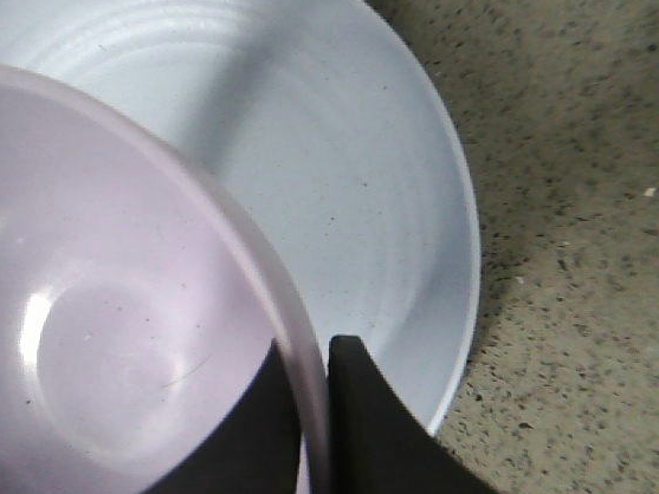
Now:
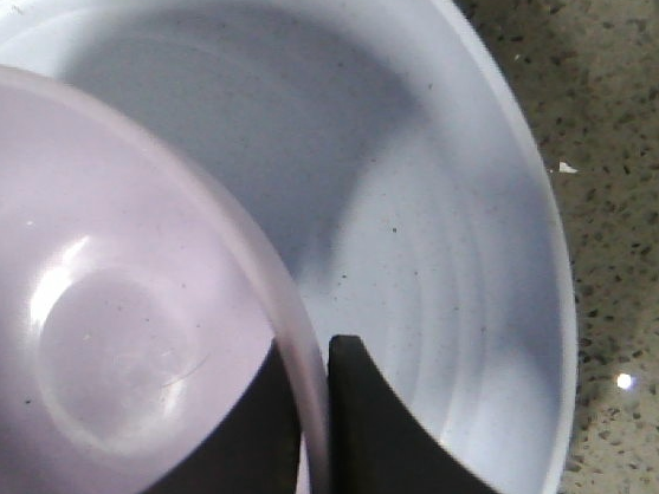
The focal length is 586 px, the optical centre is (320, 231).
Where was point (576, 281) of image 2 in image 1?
[484, 214]
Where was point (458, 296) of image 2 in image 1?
[408, 222]
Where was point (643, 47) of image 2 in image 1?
[512, 65]
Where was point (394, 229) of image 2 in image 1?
[364, 183]
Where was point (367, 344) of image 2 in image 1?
[348, 263]
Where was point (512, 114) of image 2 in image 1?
[433, 97]
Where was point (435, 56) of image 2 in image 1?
[386, 66]
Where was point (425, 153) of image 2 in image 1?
[382, 129]
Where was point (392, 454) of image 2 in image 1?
on the gripper
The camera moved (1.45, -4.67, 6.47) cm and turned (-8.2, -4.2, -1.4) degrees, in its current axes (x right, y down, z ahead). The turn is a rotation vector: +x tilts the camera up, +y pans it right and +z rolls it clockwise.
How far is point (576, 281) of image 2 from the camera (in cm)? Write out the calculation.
In image 1: (484, 214)
Lens distortion: small
Corrected for the turn = (484, 214) rotated by (8.2, 4.2, 1.4) degrees = (536, 132)
Parallax in y = 132 - 281 = -149 px
Pixels from centre = 132 - 231 = -99 px
Depth = (focal length · move down - pixels from centre · move ahead) / parallax = (586 · (-4.67) - (-99) · 6.47) / (-149) = (-2736.62 - (-640.53)) / (-149) = -2096.09 / (-149) = 14.1 cm
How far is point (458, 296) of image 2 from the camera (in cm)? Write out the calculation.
In image 1: (408, 222)
Lens distortion: small
Corrected for the turn = (408, 222) rotated by (8.2, 4.2, 1.4) degrees = (455, 139)
Parallax in y = 139 - 296 = -157 px
Pixels from centre = 139 - 231 = -92 px
Depth = (focal length · move down - pixels from centre · move ahead) / parallax = (586 · (-4.67) - (-92) · 6.47) / (-157) = (-2736.62 - (-595.24)) / (-157) = -2141.38 / (-157) = 13.6 cm
